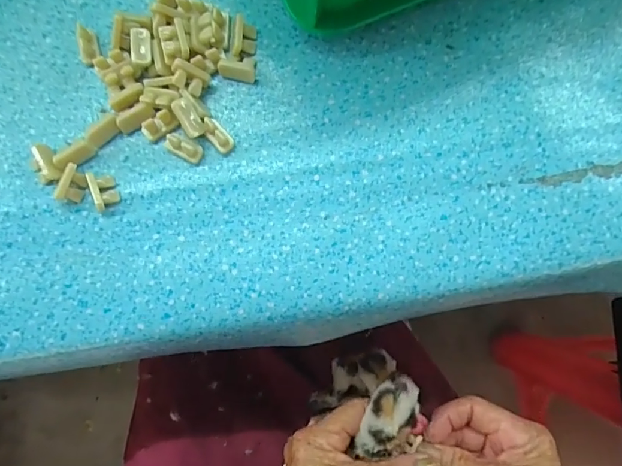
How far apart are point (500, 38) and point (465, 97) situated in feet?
0.112

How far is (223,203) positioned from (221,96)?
0.053m

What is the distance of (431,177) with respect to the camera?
198mm

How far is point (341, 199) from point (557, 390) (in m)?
0.730

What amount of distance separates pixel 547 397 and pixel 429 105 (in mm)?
730

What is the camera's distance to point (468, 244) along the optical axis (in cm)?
19.4

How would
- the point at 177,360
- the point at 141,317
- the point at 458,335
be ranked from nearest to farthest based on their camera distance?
the point at 141,317 → the point at 177,360 → the point at 458,335

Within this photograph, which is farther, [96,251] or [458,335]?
[458,335]

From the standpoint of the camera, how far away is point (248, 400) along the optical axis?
338 mm

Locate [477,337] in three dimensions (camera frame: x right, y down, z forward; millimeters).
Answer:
(355, 223, 904)

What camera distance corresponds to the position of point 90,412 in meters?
0.906

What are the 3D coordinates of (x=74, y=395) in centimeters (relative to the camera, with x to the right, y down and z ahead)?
(-49.4, 33.9, 88.7)

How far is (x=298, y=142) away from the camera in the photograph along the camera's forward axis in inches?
7.88

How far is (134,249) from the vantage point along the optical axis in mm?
193

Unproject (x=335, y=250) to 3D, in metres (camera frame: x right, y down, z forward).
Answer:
(0.011, 0.008, 0.193)

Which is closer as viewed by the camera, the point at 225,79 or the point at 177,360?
the point at 225,79

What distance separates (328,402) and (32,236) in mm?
226

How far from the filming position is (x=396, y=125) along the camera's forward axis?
20.1 cm

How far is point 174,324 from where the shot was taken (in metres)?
0.190

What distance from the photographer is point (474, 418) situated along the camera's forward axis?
0.294m

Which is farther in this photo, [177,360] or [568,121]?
[177,360]

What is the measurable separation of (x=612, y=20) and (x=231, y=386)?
335mm

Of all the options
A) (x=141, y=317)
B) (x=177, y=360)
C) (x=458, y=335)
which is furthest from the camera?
(x=458, y=335)
